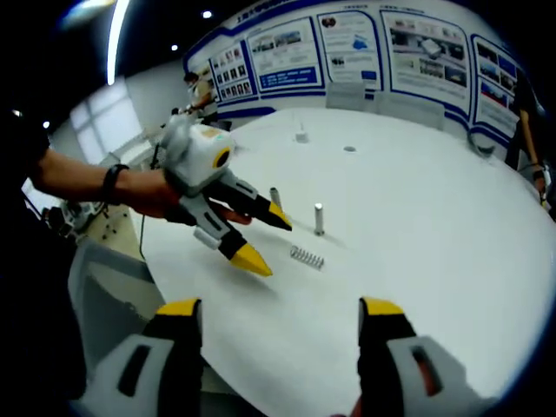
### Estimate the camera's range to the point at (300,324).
7.6 inches

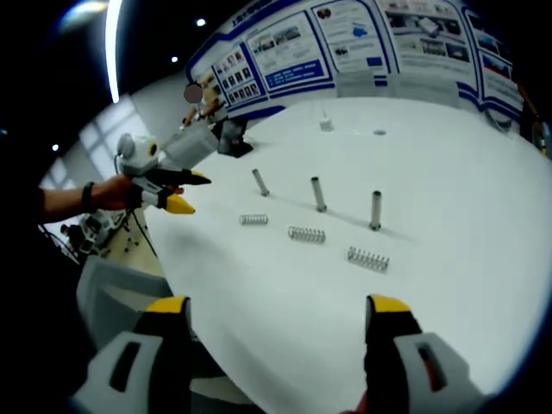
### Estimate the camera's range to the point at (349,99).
32.1 inches

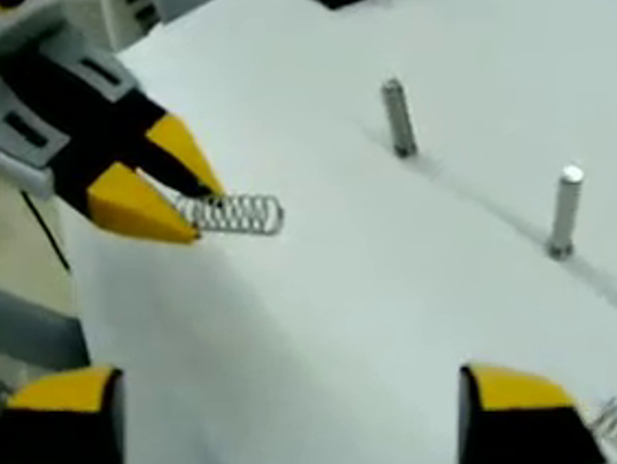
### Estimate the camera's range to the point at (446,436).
7.5 inches

